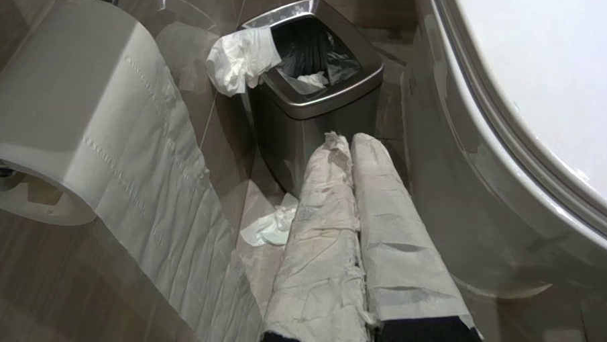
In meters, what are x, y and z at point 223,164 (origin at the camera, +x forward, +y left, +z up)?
(0.775, 0.140, 0.010)

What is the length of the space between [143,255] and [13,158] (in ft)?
0.311

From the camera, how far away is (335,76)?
0.802m

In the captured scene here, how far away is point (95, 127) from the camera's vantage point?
0.654ft

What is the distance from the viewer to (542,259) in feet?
1.465

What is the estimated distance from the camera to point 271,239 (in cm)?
91.7

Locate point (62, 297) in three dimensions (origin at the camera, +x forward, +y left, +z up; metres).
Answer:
(0.328, 0.181, -0.096)

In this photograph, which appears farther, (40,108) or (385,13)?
(385,13)

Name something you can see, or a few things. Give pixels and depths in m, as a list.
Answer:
- wall paper roll [78,110]: 0.196 m

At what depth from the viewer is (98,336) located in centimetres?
38.2

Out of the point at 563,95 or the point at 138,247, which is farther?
the point at 563,95

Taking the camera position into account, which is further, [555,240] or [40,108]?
[555,240]

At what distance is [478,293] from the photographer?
29.29 inches

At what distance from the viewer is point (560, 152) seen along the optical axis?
370 millimetres

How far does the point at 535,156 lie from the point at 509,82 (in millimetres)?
77

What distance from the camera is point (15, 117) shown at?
18.2 centimetres

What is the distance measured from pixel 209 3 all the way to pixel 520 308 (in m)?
0.712

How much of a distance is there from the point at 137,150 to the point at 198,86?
419mm
